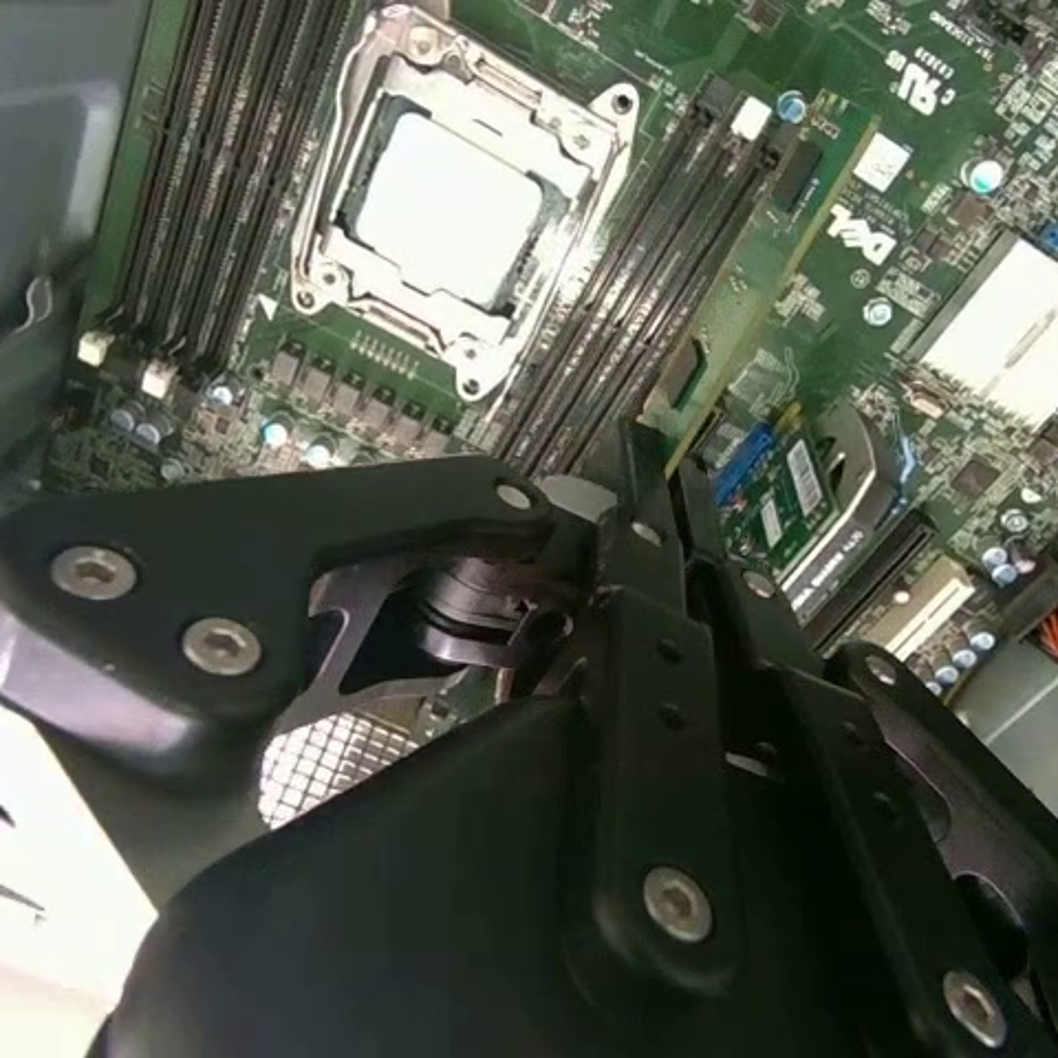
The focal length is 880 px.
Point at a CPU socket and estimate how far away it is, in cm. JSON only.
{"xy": [466, 186], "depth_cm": 23.7}
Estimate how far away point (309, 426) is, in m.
0.288
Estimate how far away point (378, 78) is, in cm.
22.7
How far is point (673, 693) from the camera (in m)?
0.090
